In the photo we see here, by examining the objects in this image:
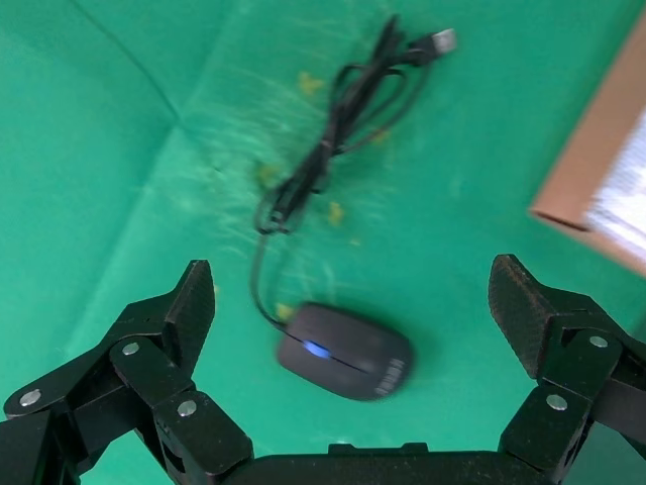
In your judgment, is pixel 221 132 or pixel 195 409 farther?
pixel 221 132

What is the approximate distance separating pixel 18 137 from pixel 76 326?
0.14 metres

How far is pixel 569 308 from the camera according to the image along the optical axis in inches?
4.49

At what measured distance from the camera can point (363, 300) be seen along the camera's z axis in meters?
0.39

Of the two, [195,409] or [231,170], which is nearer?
[195,409]

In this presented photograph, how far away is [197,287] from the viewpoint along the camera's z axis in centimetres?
13.3

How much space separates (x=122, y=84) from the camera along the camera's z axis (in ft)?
0.97

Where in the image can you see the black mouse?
[344, 352]

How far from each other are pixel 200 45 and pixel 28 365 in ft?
0.86

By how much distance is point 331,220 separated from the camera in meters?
0.36

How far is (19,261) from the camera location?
0.992ft

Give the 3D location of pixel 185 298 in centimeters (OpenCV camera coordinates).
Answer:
(-3.9, 1.6, 12.3)

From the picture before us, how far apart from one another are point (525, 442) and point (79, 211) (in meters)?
0.32

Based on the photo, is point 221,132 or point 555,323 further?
point 221,132

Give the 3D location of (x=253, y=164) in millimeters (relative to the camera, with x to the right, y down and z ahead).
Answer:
(-52, -59, 333)

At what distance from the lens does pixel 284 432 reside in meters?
0.40

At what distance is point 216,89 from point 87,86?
8.4 centimetres

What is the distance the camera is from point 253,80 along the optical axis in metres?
0.32
